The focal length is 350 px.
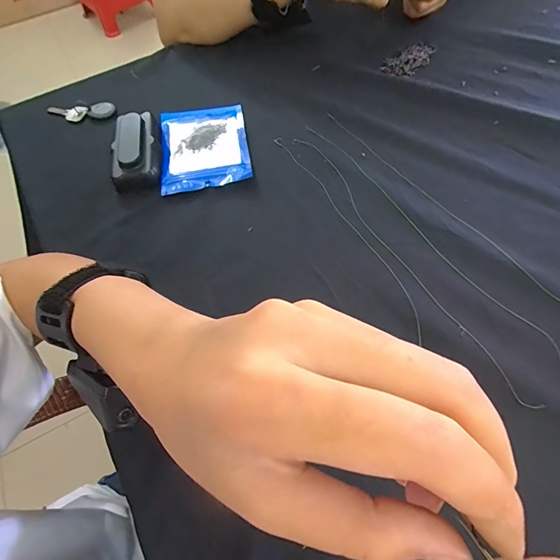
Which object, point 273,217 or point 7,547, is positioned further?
point 273,217

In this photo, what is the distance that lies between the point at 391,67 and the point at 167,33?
0.32m

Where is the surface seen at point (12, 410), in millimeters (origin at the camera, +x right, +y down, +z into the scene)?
(-183, 89, 242)

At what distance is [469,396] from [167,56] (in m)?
0.58

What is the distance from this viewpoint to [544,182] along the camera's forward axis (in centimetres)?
35.7

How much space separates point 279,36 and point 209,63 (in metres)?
0.12

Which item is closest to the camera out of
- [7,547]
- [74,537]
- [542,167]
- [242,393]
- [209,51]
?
[242,393]

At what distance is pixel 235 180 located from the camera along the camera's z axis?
0.37m

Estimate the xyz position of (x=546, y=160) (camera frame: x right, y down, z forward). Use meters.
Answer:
(0.275, -0.123, 0.366)

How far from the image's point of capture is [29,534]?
25.8cm

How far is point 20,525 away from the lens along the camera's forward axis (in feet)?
0.83

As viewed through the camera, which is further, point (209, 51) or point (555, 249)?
point (209, 51)

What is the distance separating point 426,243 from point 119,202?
0.32 metres

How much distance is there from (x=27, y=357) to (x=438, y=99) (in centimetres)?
46.5

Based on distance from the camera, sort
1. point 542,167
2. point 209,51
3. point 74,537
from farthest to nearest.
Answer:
point 209,51 > point 542,167 > point 74,537

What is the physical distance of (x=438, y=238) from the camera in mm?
324

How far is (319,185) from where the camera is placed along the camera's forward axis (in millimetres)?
368

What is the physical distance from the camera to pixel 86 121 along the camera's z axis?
1.479ft

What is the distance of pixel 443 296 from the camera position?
310 mm

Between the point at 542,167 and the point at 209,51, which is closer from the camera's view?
the point at 542,167

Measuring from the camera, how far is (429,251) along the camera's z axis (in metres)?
0.32

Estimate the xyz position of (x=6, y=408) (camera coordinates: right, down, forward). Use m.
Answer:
(-0.183, 0.086, 0.237)

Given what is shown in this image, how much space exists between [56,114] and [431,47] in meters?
0.51
